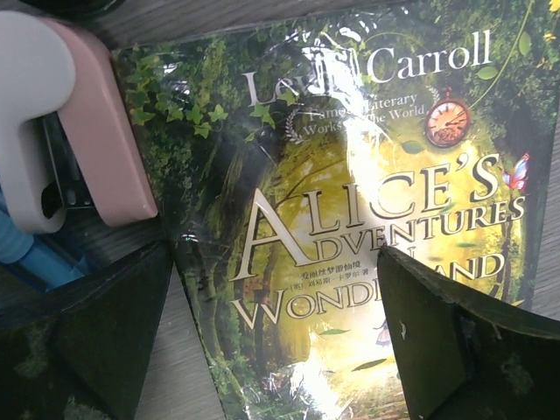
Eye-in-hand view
more distant: the spot at (x=259, y=241) or the spot at (x=416, y=316) ... The spot at (x=259, y=241)
camera depth of the spot at (x=220, y=107) ... 12.1cm
the spot at (x=437, y=146) to the spot at (x=202, y=232) straight line ... 9.0cm
the spot at (x=437, y=146) distance from lens ... 13.6cm
sensor-to-spot at (x=272, y=365) distance ... 16.5cm
depth of the spot at (x=308, y=396) ... 17.5cm
camera-to-spot at (x=202, y=232) distance ... 13.7cm
true distance the spot at (x=259, y=241) to the spot at (x=308, y=396) ... 8.6cm
